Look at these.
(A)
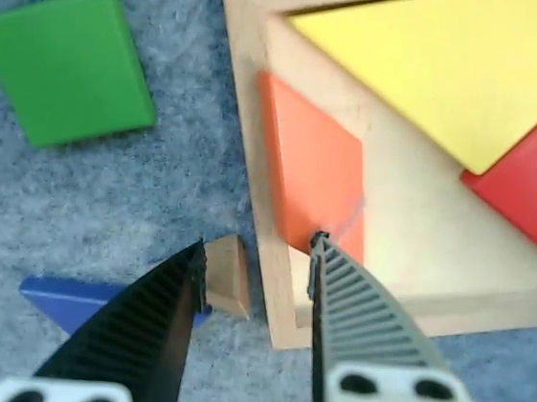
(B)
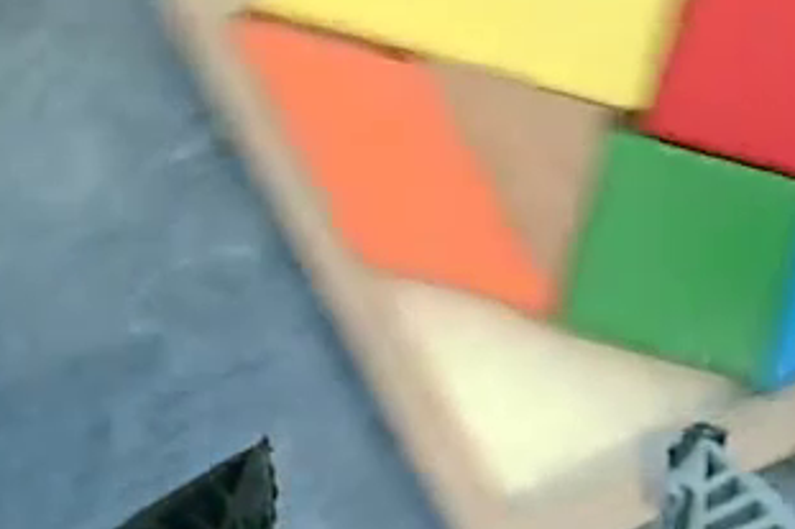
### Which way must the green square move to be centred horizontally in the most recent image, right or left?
left

